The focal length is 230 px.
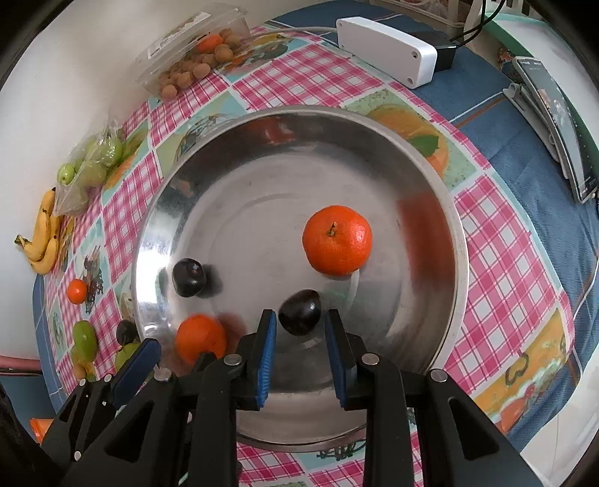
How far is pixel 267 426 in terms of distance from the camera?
0.382ft

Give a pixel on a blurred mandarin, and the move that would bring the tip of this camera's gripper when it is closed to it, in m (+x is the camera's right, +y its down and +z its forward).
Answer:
[200, 339], offset (-0.066, 0.018, 0.007)

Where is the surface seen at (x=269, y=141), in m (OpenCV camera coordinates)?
(-0.022, -0.090, 0.162)

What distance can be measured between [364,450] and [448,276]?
5.16 inches

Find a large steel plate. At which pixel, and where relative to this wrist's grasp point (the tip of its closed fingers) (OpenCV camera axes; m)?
[430,330], offset (0.072, 0.004, -0.022)

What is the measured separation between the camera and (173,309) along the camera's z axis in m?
0.166

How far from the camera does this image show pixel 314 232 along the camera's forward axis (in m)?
0.122

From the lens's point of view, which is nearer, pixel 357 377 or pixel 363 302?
pixel 357 377

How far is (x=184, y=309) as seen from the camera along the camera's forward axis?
16.8 cm

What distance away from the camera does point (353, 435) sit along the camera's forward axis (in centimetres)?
9.4

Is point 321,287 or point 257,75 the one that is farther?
point 257,75

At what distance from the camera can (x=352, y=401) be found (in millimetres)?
65

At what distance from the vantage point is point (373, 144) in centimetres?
12.9

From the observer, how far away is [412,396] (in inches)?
2.50

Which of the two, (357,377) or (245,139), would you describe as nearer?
(357,377)

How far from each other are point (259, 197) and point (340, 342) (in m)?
0.124

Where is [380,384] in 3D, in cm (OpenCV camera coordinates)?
(2.7, 4.1, 6.3)

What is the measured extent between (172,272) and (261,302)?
3.39 inches

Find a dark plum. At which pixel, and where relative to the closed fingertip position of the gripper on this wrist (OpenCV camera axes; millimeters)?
(300, 311), offset (0, -9, -17)

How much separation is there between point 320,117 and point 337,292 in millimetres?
120
